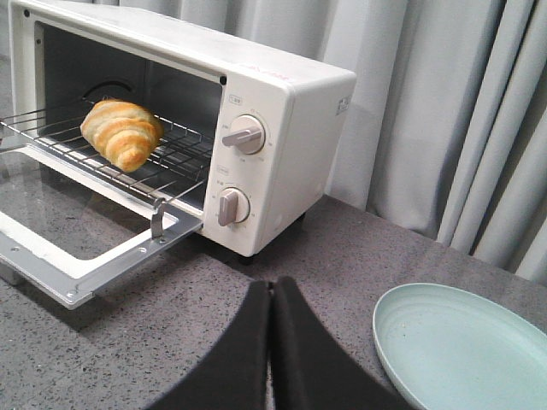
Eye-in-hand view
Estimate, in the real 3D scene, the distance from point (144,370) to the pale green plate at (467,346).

Approximately 31 cm.

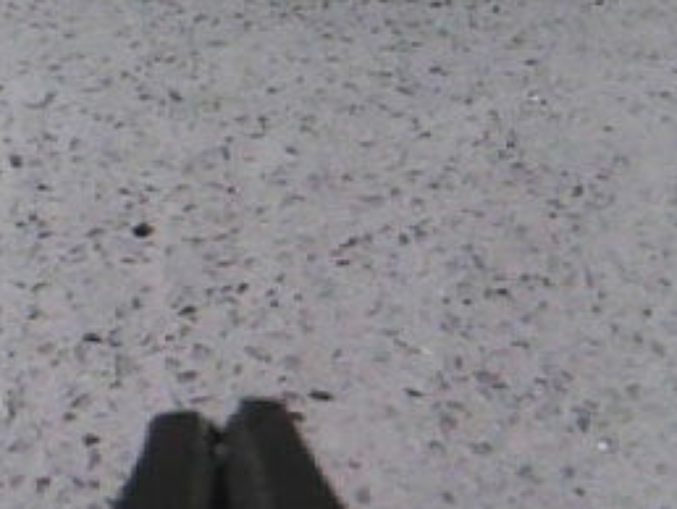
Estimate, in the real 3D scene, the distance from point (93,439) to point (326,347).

Approximately 4 cm.

